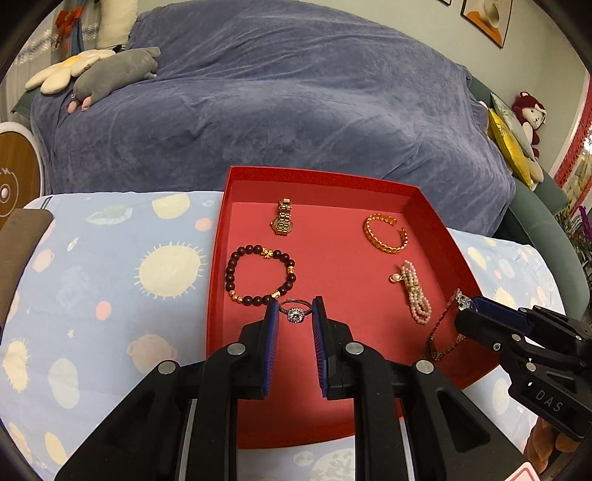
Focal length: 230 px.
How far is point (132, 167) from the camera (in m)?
0.575
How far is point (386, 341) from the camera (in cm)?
18.1
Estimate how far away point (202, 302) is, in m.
0.175
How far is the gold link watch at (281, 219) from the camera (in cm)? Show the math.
Actual size ≈ 3.9 cm
Edges: (281, 199), (281, 235)
Apparent size = 235 - 199 = 36 px
Distance from the camera = focal length * actual size / apparent size = 230 * 3.9 / 36 = 24.9 cm
